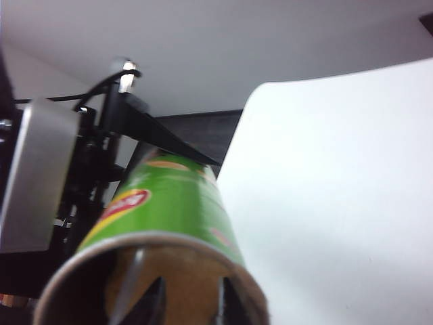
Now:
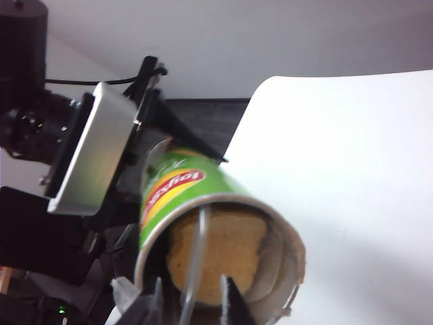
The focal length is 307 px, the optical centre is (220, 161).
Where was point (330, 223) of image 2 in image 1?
[331, 213]
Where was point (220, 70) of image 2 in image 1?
[212, 84]
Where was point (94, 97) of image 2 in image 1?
moved
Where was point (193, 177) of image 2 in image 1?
moved
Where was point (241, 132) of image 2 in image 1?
[239, 138]
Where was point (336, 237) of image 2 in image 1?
[338, 225]
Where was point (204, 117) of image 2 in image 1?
[199, 131]
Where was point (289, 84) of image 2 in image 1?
[281, 89]
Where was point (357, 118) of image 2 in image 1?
[348, 114]
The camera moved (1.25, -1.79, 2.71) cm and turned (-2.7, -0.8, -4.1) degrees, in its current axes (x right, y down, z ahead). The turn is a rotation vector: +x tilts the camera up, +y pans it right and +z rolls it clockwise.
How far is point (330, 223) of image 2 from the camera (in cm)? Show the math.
Same point in image 1: (331, 213)
Lens distortion: small
Corrected for the turn = (331, 213) rotated by (2.7, 0.8, 4.1) degrees = (332, 206)
Shift in y = 206 − 223 = -17 px
Pixels from centre = 206 − 161 = 45 px
Depth = (focal length × move down − pixels from centre × move ahead) / shift = (307 × (-1.79) − 45 × 2.71) / (-17) = (-549.53 − 121.95) / (-17) = -671.48 / (-17) = 39.5 cm
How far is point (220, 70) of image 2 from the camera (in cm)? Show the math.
Same point in image 1: (212, 84)
Lens distortion: small
Corrected for the turn = (212, 84) rotated by (2.7, 0.8, 4.1) degrees = (222, 68)
Shift in x = 222 − 220 = 2 px, too small to triangulate
Depth by eye ≈ 172.6 cm
